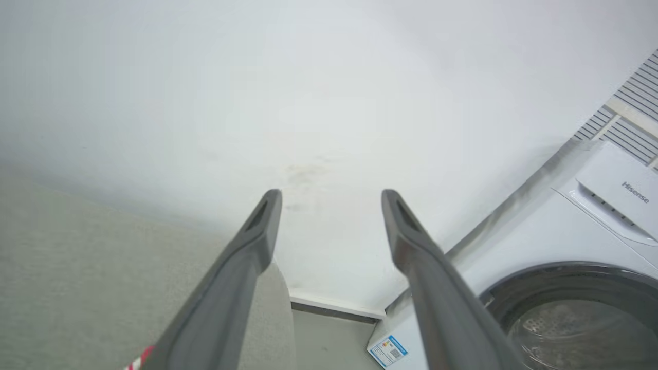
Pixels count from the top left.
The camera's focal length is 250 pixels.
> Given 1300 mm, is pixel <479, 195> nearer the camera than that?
Yes
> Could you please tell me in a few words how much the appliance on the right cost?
Can't tell from the photo.
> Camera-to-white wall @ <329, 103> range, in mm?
Approximately 478 mm
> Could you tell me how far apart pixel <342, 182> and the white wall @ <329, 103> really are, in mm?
Approximately 181 mm
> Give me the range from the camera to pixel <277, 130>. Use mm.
Approximately 488 mm
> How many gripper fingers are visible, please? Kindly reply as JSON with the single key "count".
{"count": 2}
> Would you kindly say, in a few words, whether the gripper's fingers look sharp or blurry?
Somewhat blurry.
